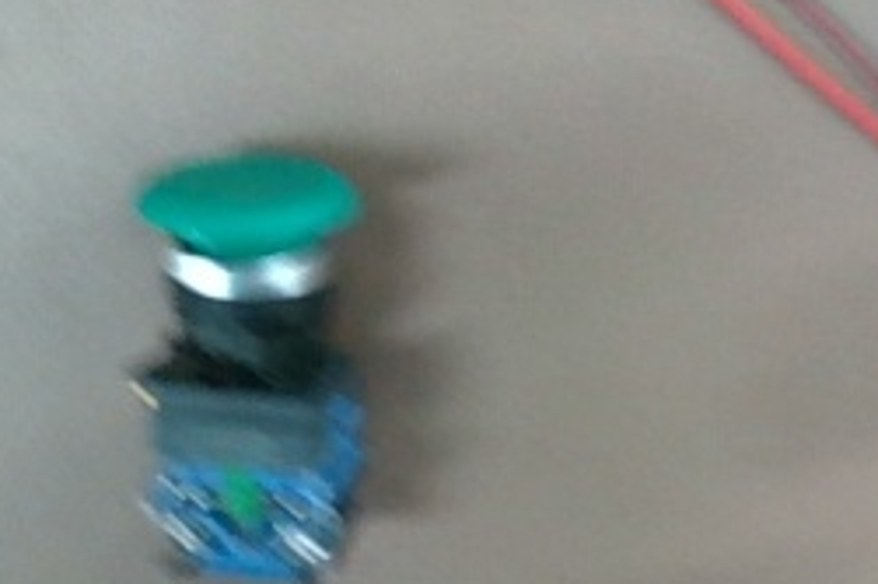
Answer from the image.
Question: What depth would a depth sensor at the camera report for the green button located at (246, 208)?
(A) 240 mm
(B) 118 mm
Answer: (A)

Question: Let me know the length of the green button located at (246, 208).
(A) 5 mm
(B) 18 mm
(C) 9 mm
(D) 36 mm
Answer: (D)

